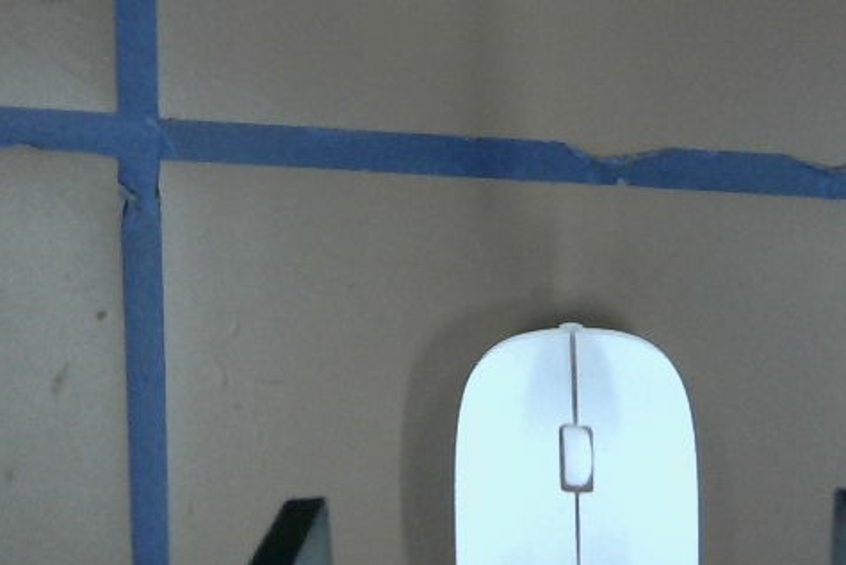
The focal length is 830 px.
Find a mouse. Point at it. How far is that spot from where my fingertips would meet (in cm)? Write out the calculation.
Where the fingertips would meet: pixel (575, 512), depth: about 16.0 cm
Mouse: pixel (576, 450), depth: about 18.8 cm
Forward = object depth - fingertip depth = 18.8 - 16.0 = 2.8 cm
Right of the fingertips: about 0.2 cm
Down from the fingertips: about -0.4 cm
Total distance = sqrt(forward^2 + right^2 + down^2) = sqrt(2.8^2 + 0.2^2 + (-0.4)^2) = 2.8 cm
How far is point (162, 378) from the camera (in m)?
0.210
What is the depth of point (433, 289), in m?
0.205
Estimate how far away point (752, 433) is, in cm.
21.1
